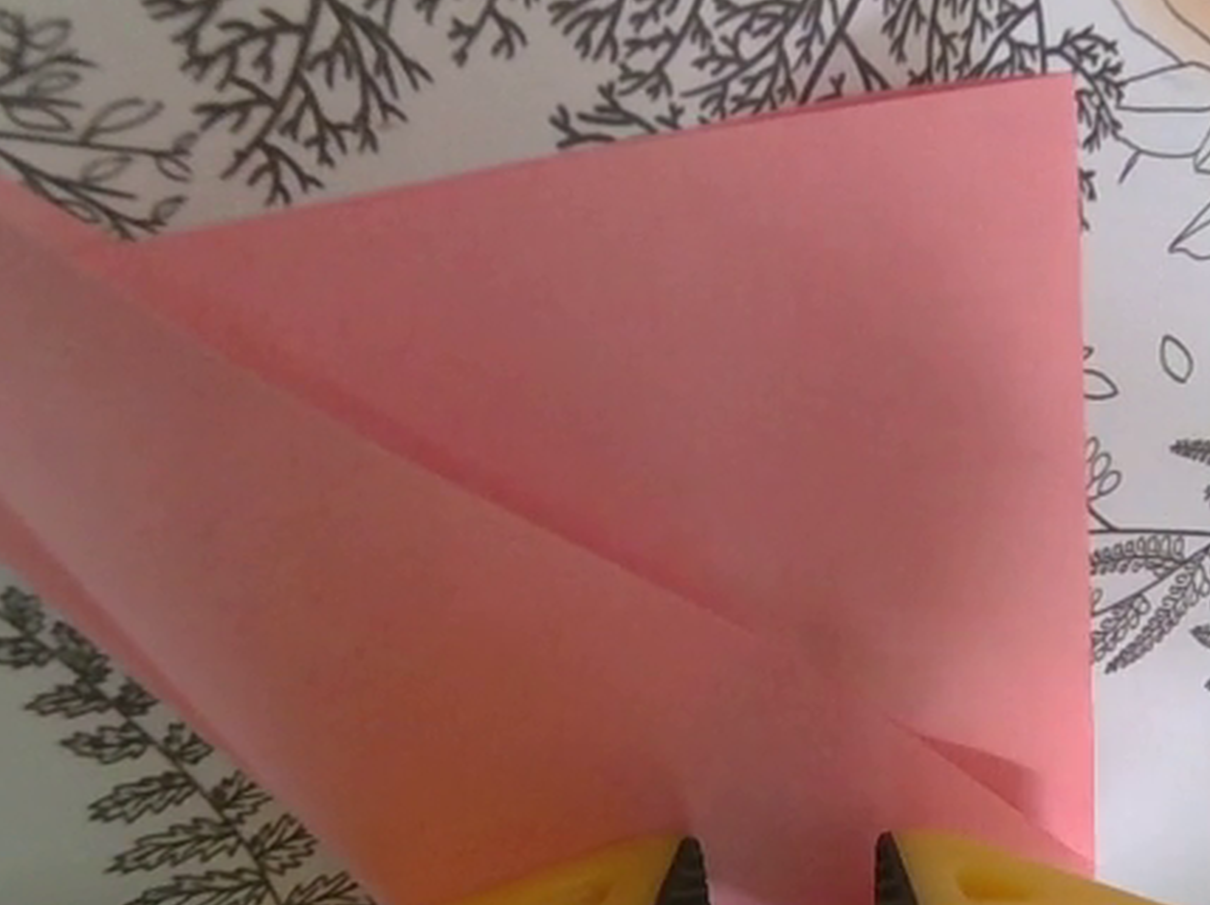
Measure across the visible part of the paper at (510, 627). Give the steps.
True span: about 8.1 cm
Edges: (103, 642), (1083, 607)
Span in the image = sqrt((1083 - 103)^2 + (642 - 607)^2) = 981 px
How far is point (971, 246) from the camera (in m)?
0.09
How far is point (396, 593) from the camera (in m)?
0.07
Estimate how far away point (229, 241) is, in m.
0.06
